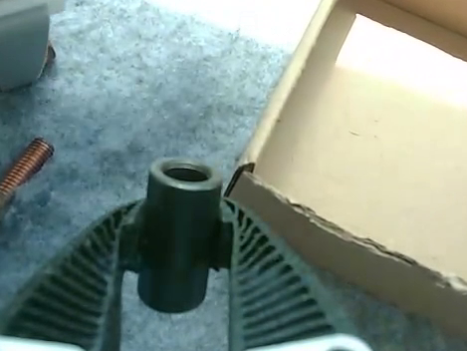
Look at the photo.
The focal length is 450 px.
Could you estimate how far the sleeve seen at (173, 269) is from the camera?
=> 0.107 m
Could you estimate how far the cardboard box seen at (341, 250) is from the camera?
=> 0.144 m
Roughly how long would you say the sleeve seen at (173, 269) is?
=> 0.037 m
